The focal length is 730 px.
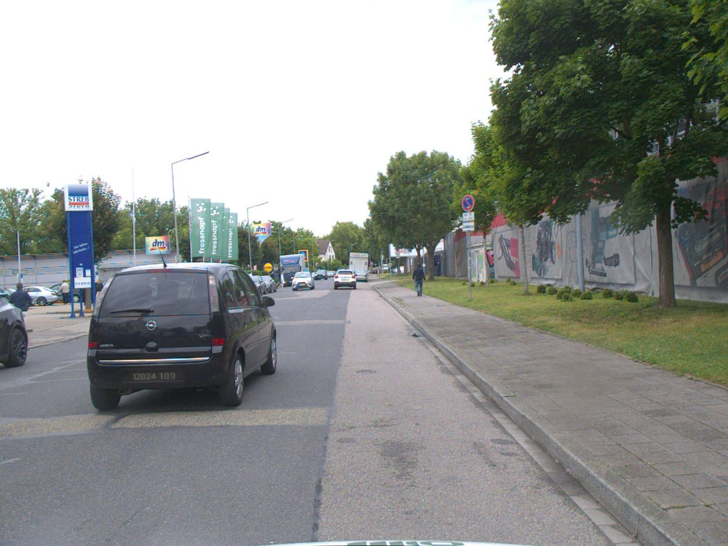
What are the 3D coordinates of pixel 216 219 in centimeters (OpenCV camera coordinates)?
(-1119, -383, 5564)

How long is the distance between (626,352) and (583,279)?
54.0 feet

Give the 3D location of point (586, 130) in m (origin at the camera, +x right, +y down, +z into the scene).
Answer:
(4.36, -2.67, 14.39)

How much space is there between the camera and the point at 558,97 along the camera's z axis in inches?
583

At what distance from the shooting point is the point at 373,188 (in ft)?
207

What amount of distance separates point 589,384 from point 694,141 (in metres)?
6.88

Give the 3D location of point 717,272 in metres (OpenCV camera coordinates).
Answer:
(8.89, -0.01, 18.43)

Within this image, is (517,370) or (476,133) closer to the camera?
(517,370)

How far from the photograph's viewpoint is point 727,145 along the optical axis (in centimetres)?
1368

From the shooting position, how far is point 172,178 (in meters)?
45.7

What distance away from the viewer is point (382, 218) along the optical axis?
59.3 metres

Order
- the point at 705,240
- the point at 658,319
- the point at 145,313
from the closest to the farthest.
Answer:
the point at 145,313
the point at 658,319
the point at 705,240

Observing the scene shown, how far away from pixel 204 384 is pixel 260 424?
0.72 meters

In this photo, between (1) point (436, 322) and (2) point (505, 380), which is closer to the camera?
(2) point (505, 380)

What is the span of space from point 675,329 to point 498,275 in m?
34.0

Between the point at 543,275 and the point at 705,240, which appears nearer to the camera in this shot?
the point at 705,240

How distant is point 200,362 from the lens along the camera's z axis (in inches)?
300

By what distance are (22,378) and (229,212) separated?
4793 cm

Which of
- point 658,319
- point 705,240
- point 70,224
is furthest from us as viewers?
point 70,224

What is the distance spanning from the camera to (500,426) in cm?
734

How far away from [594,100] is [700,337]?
5573mm

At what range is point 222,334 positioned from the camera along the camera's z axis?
7757 millimetres

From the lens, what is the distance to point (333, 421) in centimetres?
743
